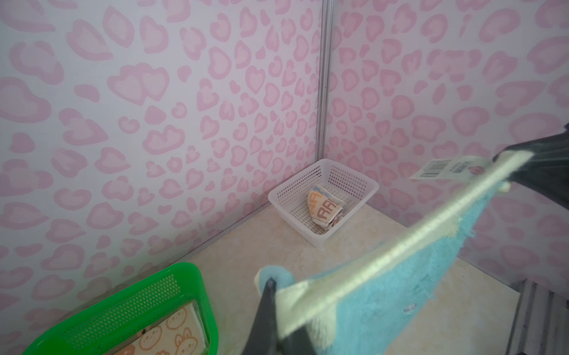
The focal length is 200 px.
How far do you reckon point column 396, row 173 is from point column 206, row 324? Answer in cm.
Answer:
73.3cm
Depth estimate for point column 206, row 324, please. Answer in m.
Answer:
0.453m
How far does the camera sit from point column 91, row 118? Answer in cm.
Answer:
41.6cm
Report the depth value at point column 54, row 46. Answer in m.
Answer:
0.350m
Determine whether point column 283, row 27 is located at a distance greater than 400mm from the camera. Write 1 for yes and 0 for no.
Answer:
1
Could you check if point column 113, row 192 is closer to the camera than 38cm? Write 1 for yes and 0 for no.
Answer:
0
